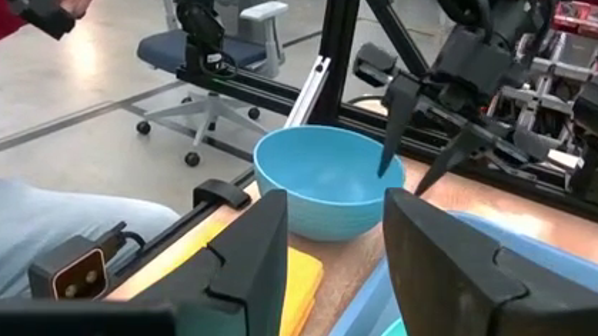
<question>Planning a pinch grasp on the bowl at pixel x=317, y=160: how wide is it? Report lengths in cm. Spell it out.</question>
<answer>Fourteen centimetres</answer>
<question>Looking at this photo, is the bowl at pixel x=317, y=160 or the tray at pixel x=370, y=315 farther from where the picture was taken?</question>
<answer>The bowl</answer>
